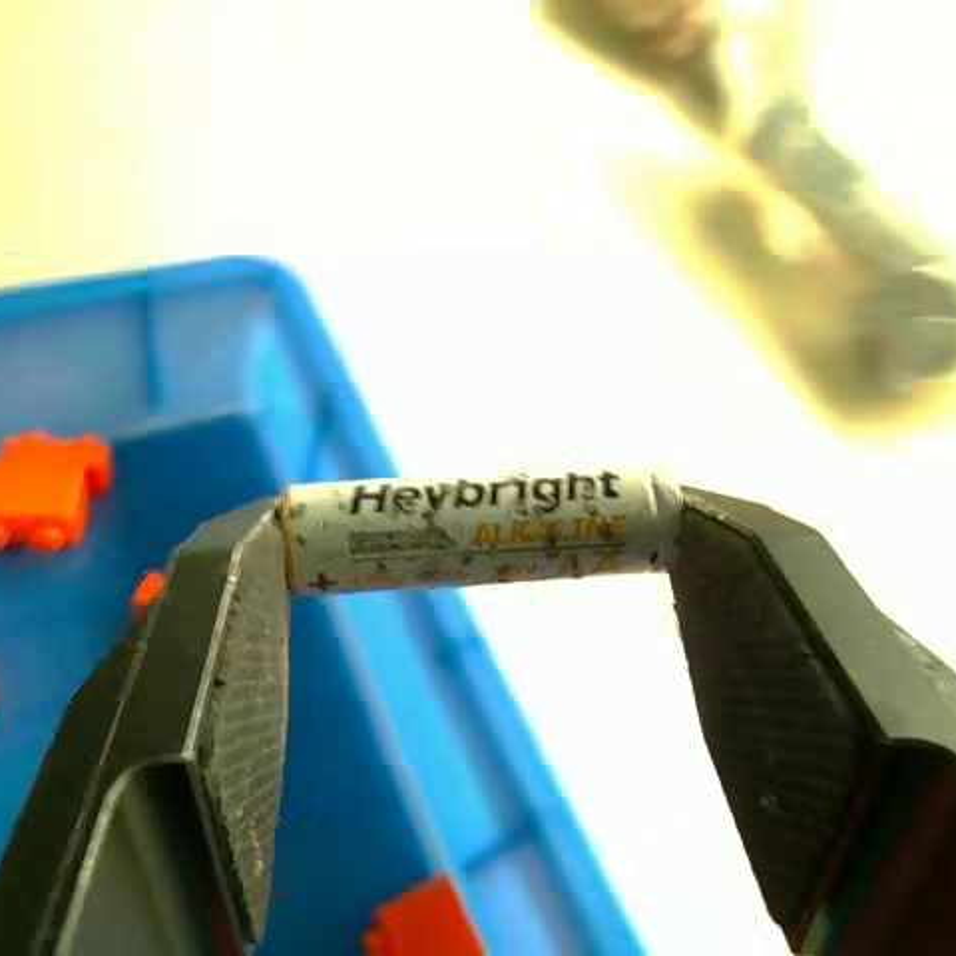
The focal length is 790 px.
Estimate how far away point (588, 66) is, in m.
0.433
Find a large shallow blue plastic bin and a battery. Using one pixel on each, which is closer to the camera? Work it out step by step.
Large shallow blue plastic bin: at (206, 369), depth ≈ 25.0 cm
Battery: at (391, 532), depth ≈ 9.5 cm
Depths: 9.5 < 25.0
Closer: battery
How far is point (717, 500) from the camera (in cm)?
8.7
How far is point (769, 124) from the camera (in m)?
0.336
